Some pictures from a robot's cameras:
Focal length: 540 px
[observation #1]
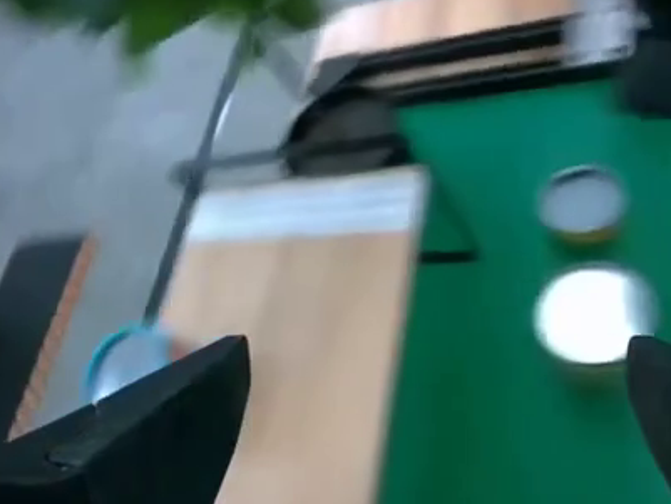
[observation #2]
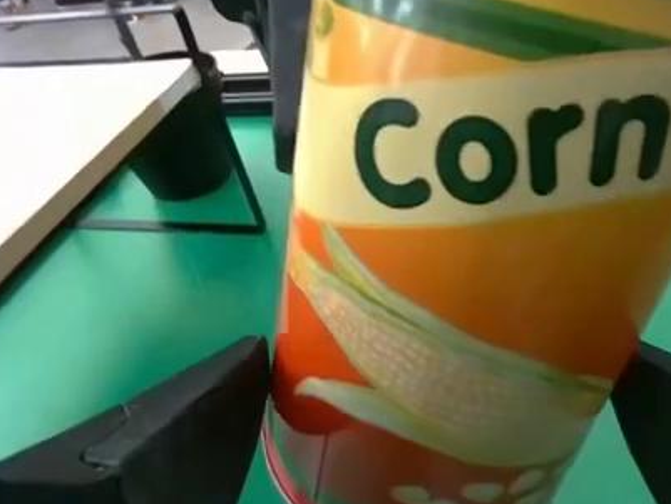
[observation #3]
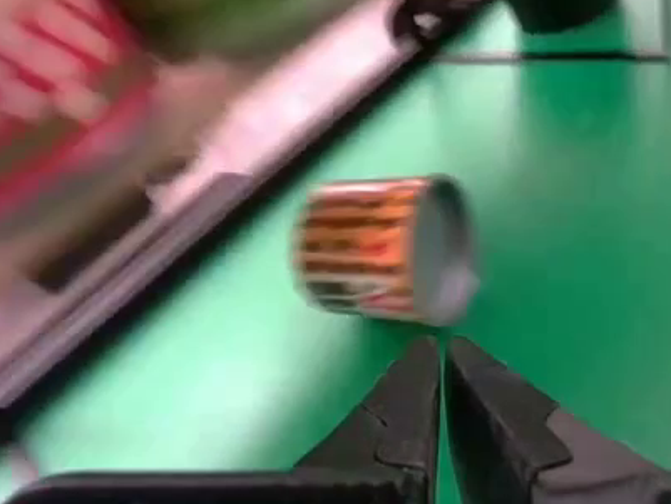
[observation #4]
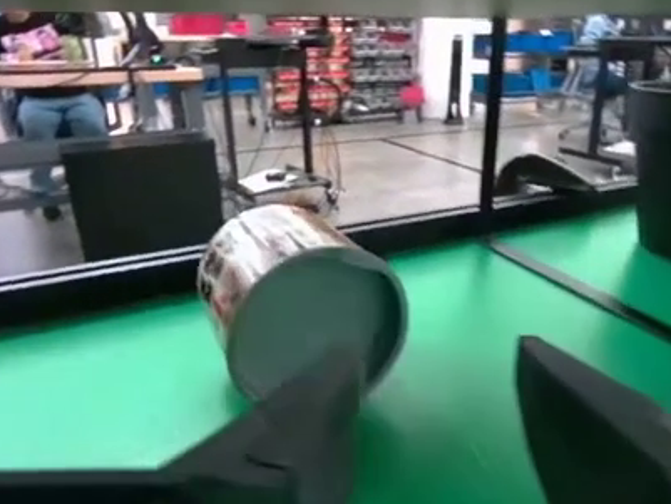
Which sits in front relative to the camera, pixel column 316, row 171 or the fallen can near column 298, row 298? The fallen can near column 298, row 298.
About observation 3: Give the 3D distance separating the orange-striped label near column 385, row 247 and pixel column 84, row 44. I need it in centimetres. 11.9 cm.
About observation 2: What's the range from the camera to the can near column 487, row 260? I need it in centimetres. 6.8 cm.
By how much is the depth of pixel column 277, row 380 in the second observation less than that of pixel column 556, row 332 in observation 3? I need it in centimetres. 10.4 cm.
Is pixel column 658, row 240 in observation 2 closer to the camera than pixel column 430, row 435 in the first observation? Yep.
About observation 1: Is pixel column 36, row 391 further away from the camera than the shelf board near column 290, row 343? Yep.
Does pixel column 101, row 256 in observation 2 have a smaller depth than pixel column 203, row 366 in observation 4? Nope.
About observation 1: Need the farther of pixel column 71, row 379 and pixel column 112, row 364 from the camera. Pixel column 71, row 379.
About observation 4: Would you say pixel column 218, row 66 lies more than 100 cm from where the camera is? Yep.
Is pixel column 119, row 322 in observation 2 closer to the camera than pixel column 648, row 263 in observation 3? Nope.
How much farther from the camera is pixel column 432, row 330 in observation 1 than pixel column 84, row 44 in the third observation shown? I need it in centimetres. 34.9 cm.
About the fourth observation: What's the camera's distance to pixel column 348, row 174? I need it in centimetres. 384.6 cm.
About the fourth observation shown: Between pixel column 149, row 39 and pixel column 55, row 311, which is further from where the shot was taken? Pixel column 149, row 39.
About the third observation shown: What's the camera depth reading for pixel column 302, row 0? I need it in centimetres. 13.4 cm.
